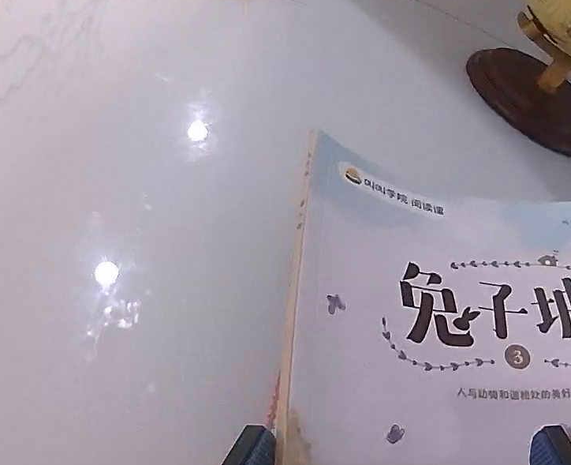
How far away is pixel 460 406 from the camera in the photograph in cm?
13.7

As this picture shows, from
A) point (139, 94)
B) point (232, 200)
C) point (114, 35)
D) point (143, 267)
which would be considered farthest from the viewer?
point (114, 35)

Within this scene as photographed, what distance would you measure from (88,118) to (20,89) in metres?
0.055

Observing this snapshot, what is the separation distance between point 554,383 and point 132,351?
150 mm

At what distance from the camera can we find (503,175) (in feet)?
0.948

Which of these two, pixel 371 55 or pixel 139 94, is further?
pixel 371 55

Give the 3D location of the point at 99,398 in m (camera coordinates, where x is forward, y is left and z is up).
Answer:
(0.153, 0.067, -0.053)

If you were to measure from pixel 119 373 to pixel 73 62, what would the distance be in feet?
0.634

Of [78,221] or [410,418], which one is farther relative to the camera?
[78,221]

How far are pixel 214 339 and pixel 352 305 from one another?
0.056 metres

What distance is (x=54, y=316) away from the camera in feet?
0.549

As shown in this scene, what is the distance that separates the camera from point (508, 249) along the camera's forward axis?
0.182 meters

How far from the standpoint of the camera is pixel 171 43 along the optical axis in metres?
0.290

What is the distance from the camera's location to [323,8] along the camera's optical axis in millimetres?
370

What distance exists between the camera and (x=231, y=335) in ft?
0.587

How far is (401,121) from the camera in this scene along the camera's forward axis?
0.964ft

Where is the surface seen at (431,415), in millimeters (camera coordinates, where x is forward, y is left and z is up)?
(134, -43, -55)

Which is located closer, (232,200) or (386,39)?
(232,200)

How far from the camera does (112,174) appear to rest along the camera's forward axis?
215 millimetres

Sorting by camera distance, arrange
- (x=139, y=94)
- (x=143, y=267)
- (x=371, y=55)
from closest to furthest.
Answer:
(x=143, y=267)
(x=139, y=94)
(x=371, y=55)

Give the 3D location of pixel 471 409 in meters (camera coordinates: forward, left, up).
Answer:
(0.137, -0.057, -0.055)

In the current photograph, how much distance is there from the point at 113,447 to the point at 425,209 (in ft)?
0.482

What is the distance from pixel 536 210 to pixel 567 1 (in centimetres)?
16.2
